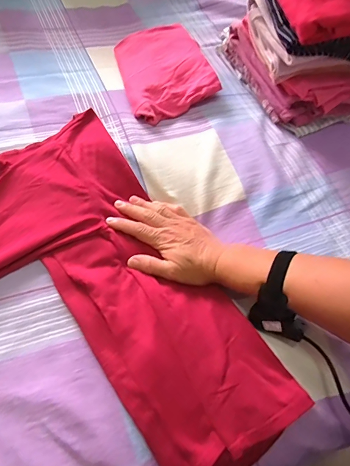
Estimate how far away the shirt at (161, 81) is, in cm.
69.0
